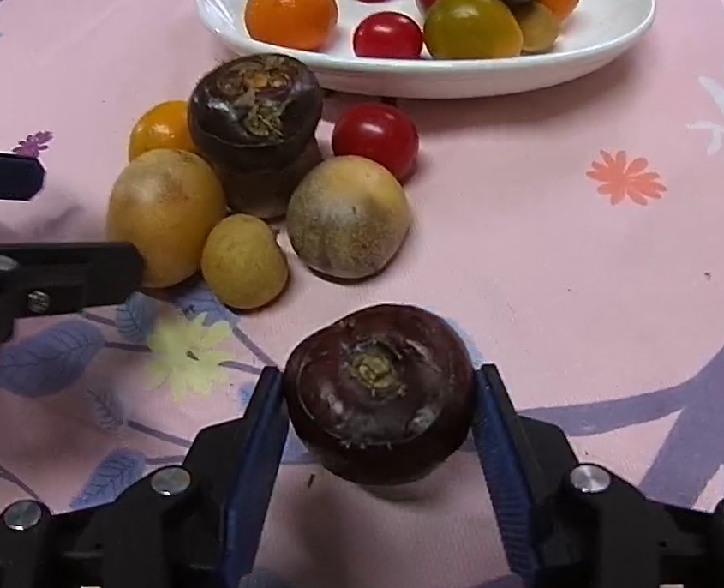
### Is it the point at column 655, row 162 or the point at column 142, row 494 that's farther from the camera?
A: the point at column 655, row 162
B: the point at column 142, row 494
A

### the point at column 83, row 537 further from lens than the point at column 696, row 402
A: No
B: Yes
A

### how much farther is the point at column 435, row 279 compared to the point at column 614, row 529
A: 11 centimeters
B: 20 centimeters
A

### How far is the point at column 535, row 323 from me, looking through this camera?
A: 16 centimeters
B: 23 centimeters
A

### Let me check the distance from the point at column 655, row 162 to the point at column 696, row 402.
A: 1 centimeter
B: 5 centimeters
C: 3 centimeters
D: 11 centimeters
D

### Measure how far the point at column 614, row 529 and the point at column 83, row 537 are from each other.
A: 8 centimeters
B: 13 centimeters
A

